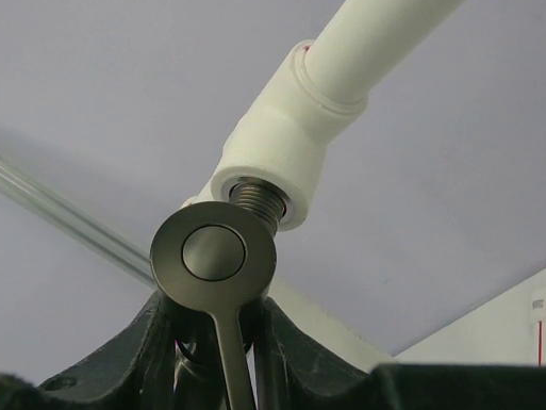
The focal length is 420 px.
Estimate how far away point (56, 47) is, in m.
0.47
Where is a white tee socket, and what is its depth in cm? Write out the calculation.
Position in the image: (270, 179)
Opposite edges: (280, 66), (354, 120)
Size in the image = √((354 − 280)² + (120 − 66)²) = 92 px
True size ≈ 3.4 cm
Depth = focal length × true size / size in the image = 420 × 3.4 / 92 = 15.5 cm
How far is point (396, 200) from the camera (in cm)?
48.9
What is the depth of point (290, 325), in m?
0.11
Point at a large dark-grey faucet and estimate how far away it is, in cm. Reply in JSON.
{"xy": [213, 253], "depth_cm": 11.4}
